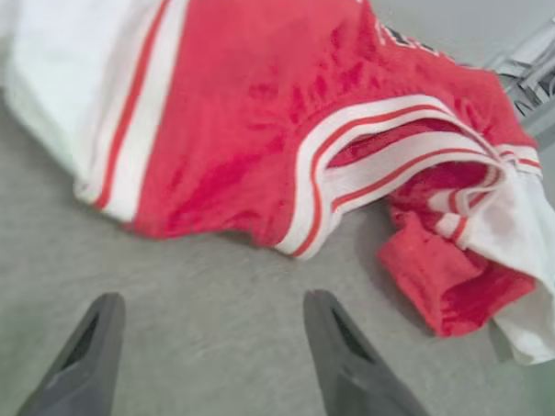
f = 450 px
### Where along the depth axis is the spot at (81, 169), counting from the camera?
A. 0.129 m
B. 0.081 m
A

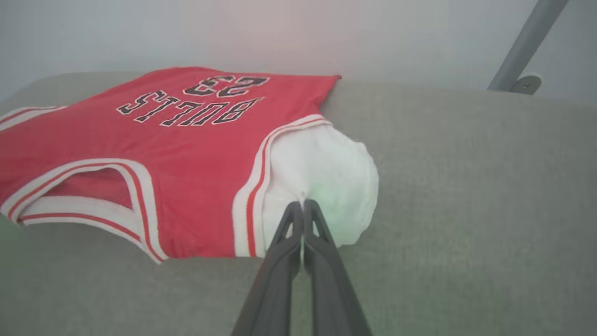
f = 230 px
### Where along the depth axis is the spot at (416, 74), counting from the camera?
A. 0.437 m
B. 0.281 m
A

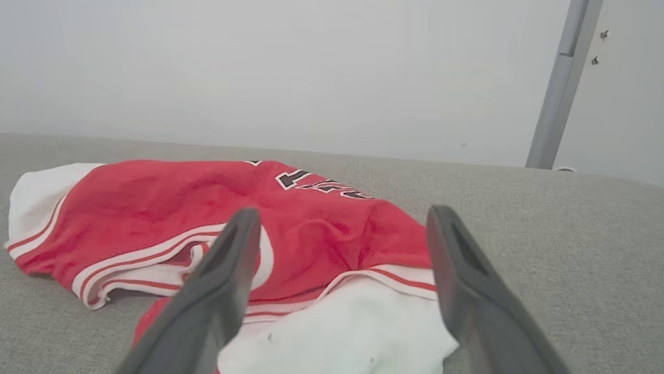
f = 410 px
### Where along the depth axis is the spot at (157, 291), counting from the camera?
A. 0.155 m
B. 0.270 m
B

